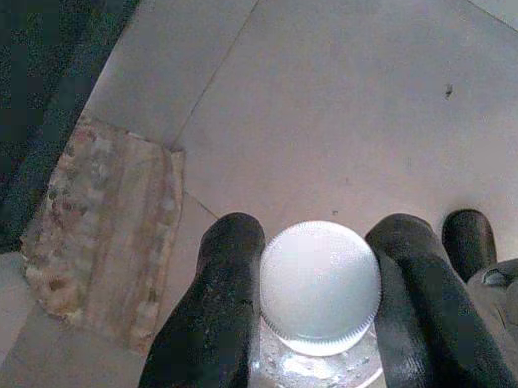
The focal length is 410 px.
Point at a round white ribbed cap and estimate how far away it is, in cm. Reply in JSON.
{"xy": [318, 267], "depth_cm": 8.7}
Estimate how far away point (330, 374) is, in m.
0.099
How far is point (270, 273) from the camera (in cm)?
8.7
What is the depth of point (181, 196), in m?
0.731
